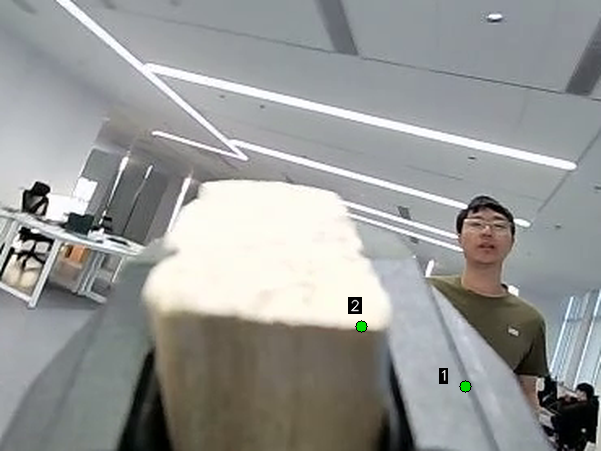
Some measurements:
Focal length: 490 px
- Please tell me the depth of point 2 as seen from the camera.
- 5.7 centimetres.
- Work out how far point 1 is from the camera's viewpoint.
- 5.8 centimetres.
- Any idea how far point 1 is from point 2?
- 1.4 centimetres.
